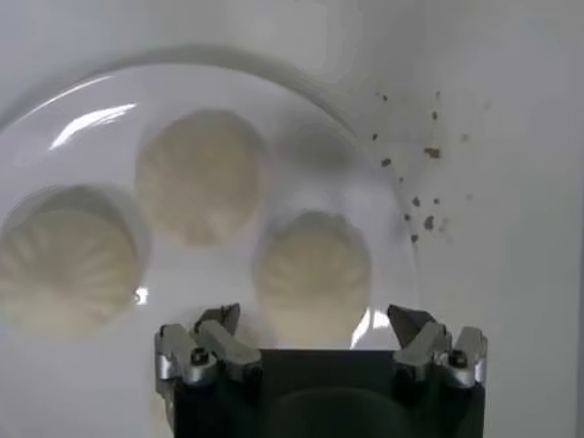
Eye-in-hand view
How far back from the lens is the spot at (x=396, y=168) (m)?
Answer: Roughly 0.302 meters.
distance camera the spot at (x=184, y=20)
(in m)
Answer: Roughly 0.269 meters.
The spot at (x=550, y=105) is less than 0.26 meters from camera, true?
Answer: No.
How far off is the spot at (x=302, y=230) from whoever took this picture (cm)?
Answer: Roughly 28.4 centimeters.
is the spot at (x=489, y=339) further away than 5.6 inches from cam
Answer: Yes.
